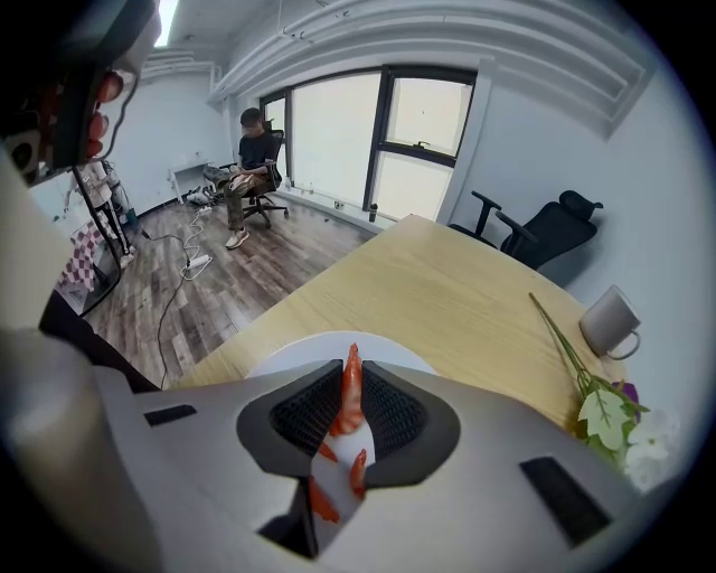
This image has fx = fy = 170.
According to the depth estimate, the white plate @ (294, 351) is 11.7 cm from the camera.
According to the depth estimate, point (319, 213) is 216.2 cm from the camera.
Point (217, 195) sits 229.9 cm from the camera.
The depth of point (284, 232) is 172.6 cm.
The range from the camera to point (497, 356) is 12.4 cm.
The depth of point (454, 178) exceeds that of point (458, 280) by 93.4 cm.
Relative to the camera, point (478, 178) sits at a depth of 103.3 cm.
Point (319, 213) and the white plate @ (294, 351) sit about 228.9 cm from each other.
